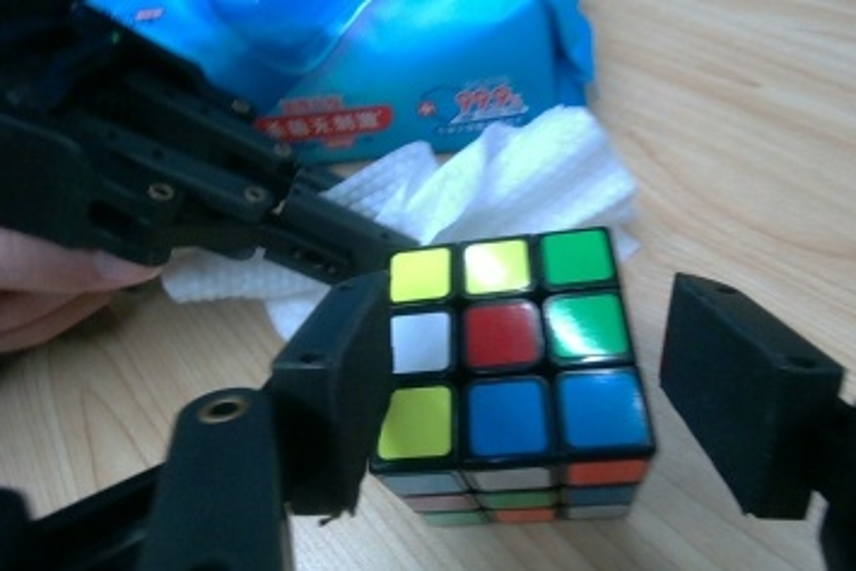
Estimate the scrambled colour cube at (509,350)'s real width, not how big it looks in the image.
41 mm.
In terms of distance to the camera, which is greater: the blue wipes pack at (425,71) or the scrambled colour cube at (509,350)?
The blue wipes pack.
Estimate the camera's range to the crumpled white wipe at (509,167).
160 mm.
